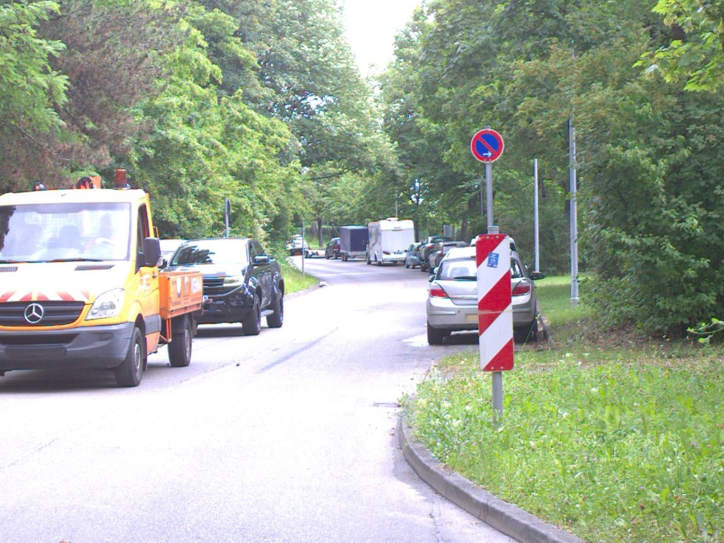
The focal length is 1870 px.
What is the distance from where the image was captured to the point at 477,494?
1114cm

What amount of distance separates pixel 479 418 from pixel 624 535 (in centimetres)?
478

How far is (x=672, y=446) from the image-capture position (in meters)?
12.0

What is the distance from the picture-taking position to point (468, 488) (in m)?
11.5

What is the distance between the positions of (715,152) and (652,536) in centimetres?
1432

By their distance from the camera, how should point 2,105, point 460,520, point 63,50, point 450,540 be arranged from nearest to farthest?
point 450,540 → point 460,520 → point 63,50 → point 2,105

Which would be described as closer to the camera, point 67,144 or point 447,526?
point 447,526

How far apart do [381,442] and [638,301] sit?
9774 mm

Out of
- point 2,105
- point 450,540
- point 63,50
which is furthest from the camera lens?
point 2,105

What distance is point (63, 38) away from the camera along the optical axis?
35.5 meters

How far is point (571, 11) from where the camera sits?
95.4ft

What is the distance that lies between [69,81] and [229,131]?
21002mm

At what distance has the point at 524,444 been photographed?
1281 centimetres

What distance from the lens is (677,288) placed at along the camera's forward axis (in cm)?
2351

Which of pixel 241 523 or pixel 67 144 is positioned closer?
pixel 241 523

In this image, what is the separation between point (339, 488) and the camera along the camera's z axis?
40.4 feet

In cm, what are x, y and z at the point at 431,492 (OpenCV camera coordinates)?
(45, 142, 1209)

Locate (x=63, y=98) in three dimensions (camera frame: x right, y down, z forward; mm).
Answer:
(-5476, -3144, 34297)

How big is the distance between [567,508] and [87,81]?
1185 inches

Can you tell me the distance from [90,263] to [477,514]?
11368 mm

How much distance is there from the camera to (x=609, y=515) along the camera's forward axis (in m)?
9.65

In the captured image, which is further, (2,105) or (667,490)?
(2,105)

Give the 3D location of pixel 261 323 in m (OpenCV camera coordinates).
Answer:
(-1.85, 0.95, 34.41)
